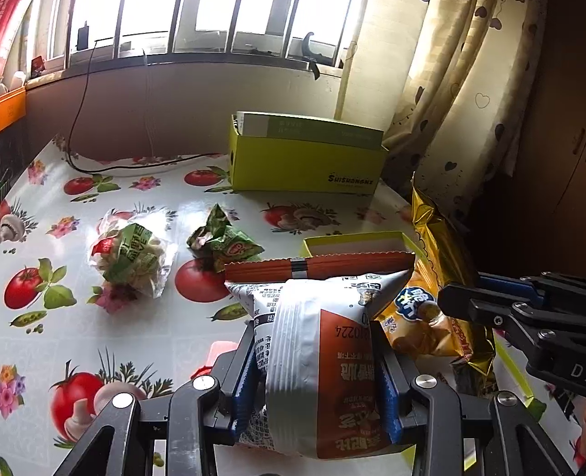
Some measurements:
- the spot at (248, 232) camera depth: 372 mm
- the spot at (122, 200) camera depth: 389 mm
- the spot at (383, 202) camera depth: 520 mm
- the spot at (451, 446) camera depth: 45 mm
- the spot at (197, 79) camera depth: 567 mm
